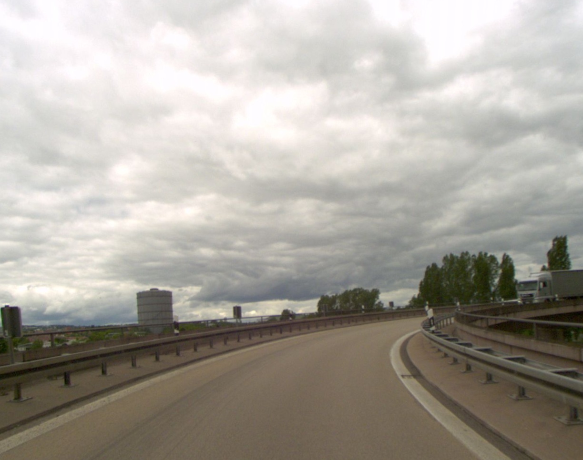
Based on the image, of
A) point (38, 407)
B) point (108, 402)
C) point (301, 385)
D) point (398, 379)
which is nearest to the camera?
point (38, 407)

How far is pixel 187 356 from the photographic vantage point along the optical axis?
44.5 ft

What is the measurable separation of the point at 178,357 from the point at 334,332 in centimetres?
1298

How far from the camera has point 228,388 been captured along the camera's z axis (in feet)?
27.5

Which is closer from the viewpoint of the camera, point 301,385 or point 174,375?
point 301,385

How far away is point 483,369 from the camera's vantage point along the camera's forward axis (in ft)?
22.3

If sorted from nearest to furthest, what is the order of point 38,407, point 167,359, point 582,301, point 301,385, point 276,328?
point 38,407, point 301,385, point 167,359, point 276,328, point 582,301

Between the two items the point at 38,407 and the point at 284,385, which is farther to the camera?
the point at 284,385

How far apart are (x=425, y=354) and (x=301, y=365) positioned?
12.9 feet

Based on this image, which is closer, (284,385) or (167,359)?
(284,385)

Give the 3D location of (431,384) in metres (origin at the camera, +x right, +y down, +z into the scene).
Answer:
(2.71, 3.02, 8.23)

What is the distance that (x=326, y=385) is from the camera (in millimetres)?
8461

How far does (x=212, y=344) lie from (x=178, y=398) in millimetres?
8051

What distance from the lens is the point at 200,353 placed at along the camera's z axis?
14.5 metres

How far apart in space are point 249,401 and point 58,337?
3.78 meters

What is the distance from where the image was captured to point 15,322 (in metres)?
6.36

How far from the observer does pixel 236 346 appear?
1682cm

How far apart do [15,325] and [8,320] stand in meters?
0.19

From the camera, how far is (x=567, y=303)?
4175 cm

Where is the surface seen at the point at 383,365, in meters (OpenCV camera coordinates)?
(2.43, 3.61, 11.28)

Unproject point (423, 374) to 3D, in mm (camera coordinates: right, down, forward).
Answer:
(2912, 3216, 9451)

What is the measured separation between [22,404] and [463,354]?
305 inches

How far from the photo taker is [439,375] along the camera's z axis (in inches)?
359
